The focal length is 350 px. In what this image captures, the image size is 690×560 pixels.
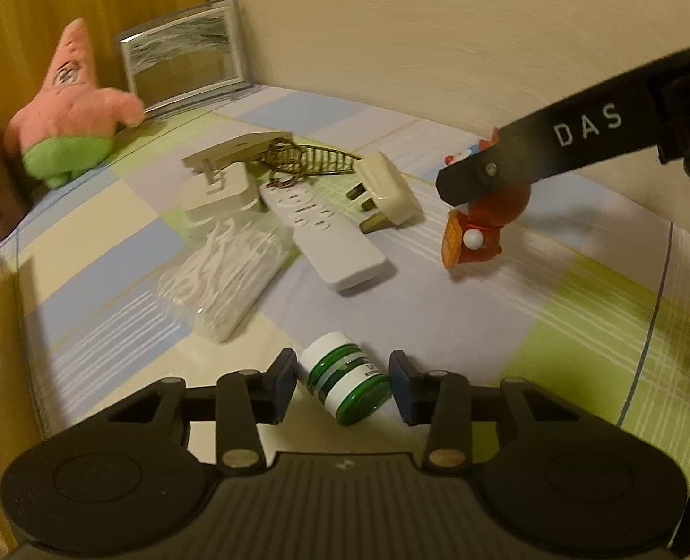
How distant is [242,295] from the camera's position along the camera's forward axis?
196mm

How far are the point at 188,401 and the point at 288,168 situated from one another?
24.1 centimetres

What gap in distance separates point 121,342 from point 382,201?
0.635 ft

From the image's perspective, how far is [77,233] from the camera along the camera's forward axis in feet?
0.95

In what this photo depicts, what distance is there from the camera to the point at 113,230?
284 millimetres

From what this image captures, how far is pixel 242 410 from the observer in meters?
0.08

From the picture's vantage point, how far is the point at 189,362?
0.600 ft

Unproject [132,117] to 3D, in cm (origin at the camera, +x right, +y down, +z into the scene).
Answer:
(-30.2, -22.8, 39.4)

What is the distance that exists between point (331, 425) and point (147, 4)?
0.67 metres

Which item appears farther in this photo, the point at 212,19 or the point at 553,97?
the point at 212,19

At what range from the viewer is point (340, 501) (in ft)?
0.17

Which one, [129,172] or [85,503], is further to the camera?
[129,172]

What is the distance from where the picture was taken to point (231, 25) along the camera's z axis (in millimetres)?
432

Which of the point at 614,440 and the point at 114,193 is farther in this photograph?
the point at 114,193

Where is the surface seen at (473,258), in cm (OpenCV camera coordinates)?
(6.6, -1.1, 17.3)

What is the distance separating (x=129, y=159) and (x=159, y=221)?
7.95 inches

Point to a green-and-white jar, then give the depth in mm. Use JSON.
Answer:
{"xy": [347, 379], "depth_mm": 134}

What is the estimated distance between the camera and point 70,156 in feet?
1.14
